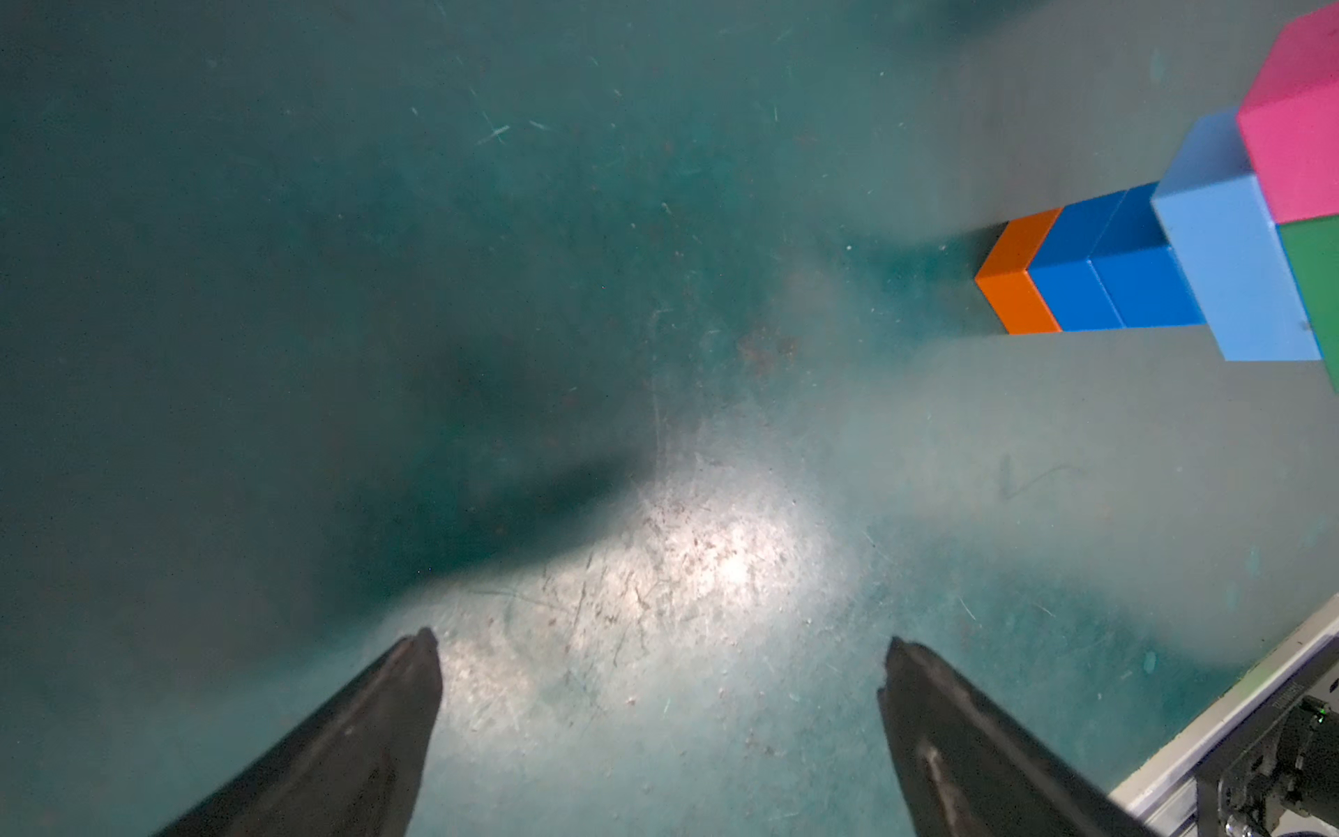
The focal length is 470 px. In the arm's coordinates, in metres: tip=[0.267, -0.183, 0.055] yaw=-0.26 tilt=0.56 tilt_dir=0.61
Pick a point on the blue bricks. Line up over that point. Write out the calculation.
Blue bricks: at (1109, 269)
Going straight down, the gripper lands at: (607, 585)
Gap right in the picture ≈ 0.147 m
Gap up in the picture ≈ 0.087 m
Picture right, in the arm's axes = (cos(yaw), sin(yaw)) = (cos(-0.26), sin(-0.26)) = (0.966, -0.257)
Picture up, in the arm's axes = (-sin(yaw), cos(yaw)) = (0.257, 0.966)
Move = gap right * picture right + gap up * picture up = 0.147 * (0.966, -0.257) + 0.087 * (0.257, 0.966) = (0.164, 0.046) m
Goal = tip + move = (0.267, -0.183) + (0.164, 0.046) = (0.431, -0.137) m
Distance to move = sqrt(0.164^2 + 0.046^2) = 0.170 m
Already lined up (within 0.02 m)? 0.170 >= 0.02, so no
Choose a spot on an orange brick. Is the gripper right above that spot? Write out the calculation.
Orange brick: at (1014, 279)
Going straight down, the gripper lands at: (607, 585)
Gap right in the picture ≈ 0.146 m
Gap up in the picture ≈ 0.089 m
Picture right, in the arm's axes = (cos(yaw), sin(yaw)) = (cos(-0.26), sin(-0.26)) = (0.966, -0.257)
Picture up, in the arm's axes = (-sin(yaw), cos(yaw)) = (0.257, 0.966)
Move = gap right * picture right + gap up * picture up = 0.146 * (0.966, -0.257) + 0.089 * (0.257, 0.966) = (0.164, 0.048) m
Goal = tip + move = (0.267, -0.183) + (0.164, 0.048) = (0.431, -0.135) m
Distance to move = sqrt(0.164^2 + 0.048^2) = 0.171 m
Lined up (within 0.02 m)? 0.171 >= 0.02, so no
